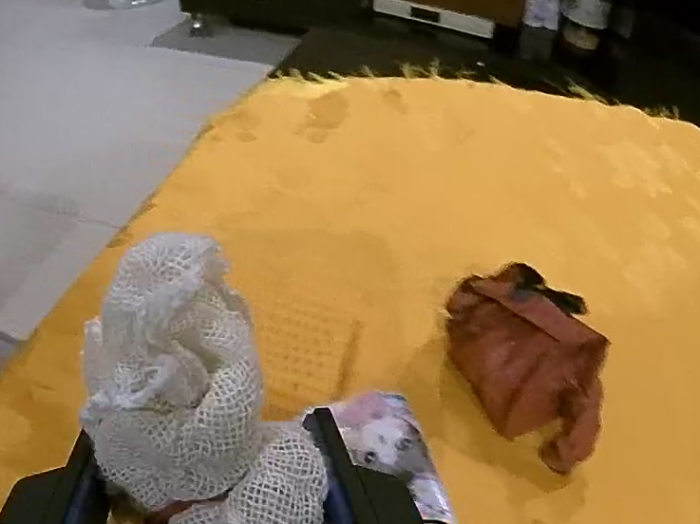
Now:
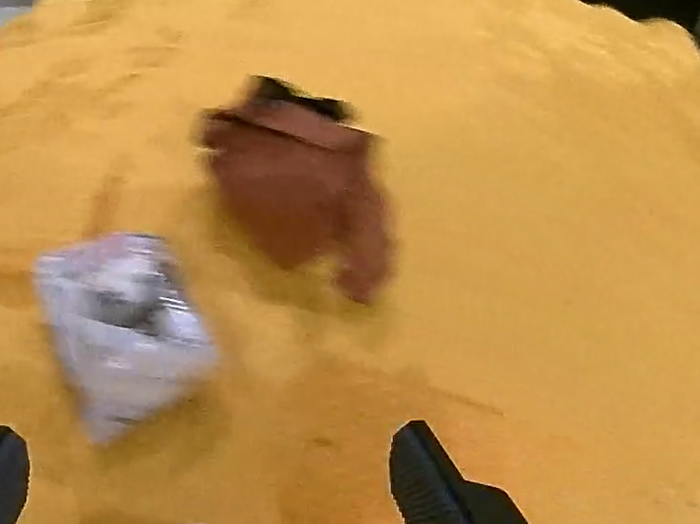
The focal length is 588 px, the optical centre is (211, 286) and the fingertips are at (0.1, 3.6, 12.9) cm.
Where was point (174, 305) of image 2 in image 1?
[425, 475]
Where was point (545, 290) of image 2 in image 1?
[696, 469]
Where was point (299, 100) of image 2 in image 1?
[545, 291]
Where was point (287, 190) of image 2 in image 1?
[525, 373]
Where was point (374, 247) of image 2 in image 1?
[585, 434]
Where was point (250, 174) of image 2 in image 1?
[493, 350]
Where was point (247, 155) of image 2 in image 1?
[493, 333]
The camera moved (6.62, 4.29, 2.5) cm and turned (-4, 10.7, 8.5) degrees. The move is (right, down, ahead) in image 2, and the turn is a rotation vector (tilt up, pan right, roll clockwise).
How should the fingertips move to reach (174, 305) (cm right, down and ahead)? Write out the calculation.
Same point in image 1: (425, 475)
Lens distortion: too large to triangulate
Estimated depth ≈ 21.4 cm
Right of the camera = (x − centre x) × depth ÷ focal length = (174 − 211) × 21.4 ÷ 588 = -1.3 cm
Down from the camera = (y − centre y) × depth ÷ focal length = (305 − 286) × 21.4 ÷ 588 = 0.7 cm
Offset = (right, down, depth) − fingertips = (-1.3, 0.7, 21.4) − (0.1, 3.6, 12.9) = (-1.4, -2.9, 8.5) cm
Would the fingertips close on that exact spot? no
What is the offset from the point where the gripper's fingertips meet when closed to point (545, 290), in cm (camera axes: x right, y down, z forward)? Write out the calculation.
Same point in image 1: (696, 469)
Lens distortion: too large to triangulate
Estimated depth ≈ 24.3 cm
Right of the camera ≈ 15.6 cm
Down from the camera ≈ 0.2 cm
Offset = (right, down, depth) − fingertips = (15.6, 0.2, 24.3) − (0.1, 3.6, 12.9) = (15.5, -3.4, 11.4) cm
Would the fingertips close on that exact spot? no
